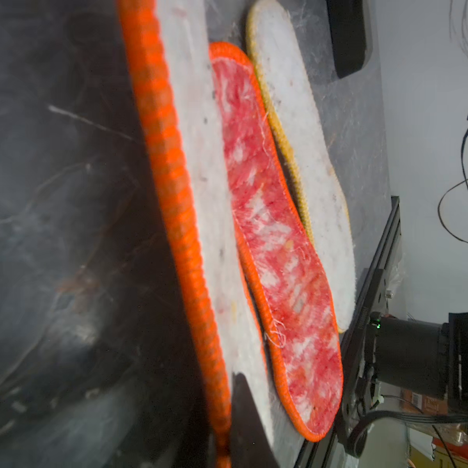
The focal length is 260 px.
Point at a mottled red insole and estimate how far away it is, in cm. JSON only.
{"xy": [285, 275], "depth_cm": 14.8}
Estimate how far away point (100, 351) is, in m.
0.078
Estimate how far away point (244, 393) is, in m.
0.080
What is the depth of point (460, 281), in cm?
48.6
